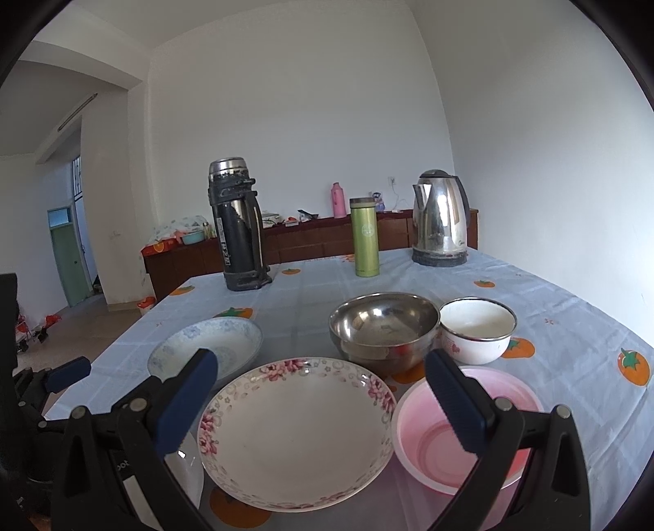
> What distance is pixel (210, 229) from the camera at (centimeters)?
~245.2 cm.
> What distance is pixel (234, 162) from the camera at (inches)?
~20.9 in.
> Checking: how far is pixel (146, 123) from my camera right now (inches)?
~84.9 in.
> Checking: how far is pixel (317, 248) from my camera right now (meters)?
~2.310 m.
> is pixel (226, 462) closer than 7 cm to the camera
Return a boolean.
False
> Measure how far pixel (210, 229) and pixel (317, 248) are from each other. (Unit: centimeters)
~117.1 cm.
